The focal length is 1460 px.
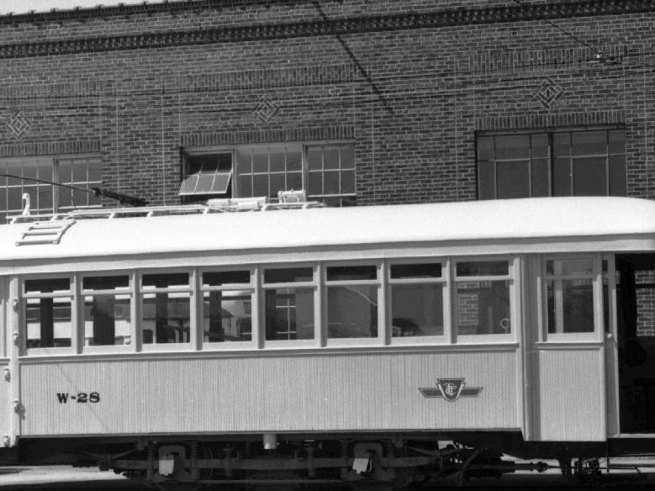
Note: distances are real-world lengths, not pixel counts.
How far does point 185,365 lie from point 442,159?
8.91 metres

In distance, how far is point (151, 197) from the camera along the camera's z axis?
25.7 metres

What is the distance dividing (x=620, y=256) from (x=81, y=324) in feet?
20.0

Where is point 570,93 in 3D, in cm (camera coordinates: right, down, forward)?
(388, -243, 2315)

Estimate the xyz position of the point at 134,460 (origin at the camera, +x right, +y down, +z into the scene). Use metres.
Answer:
(-2.17, 2.43, 16.57)

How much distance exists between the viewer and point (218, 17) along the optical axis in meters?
25.4

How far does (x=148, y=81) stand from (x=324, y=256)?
11023mm

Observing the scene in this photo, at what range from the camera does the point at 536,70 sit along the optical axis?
23358 millimetres

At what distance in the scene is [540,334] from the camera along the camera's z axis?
15028mm

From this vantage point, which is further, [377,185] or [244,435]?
[377,185]

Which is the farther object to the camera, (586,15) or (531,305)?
(586,15)

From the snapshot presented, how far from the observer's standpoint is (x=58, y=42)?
86.9 feet

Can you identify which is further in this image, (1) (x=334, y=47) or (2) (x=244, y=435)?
(1) (x=334, y=47)

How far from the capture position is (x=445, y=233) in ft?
50.7

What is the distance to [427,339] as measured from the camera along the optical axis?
1538 centimetres

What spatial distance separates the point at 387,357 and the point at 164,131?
11.3m

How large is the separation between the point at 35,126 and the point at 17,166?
84cm

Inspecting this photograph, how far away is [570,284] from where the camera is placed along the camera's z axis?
15035 millimetres

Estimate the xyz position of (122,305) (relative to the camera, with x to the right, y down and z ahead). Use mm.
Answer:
(-2292, 677, 16517)

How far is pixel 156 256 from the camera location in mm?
16267

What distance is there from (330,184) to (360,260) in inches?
369
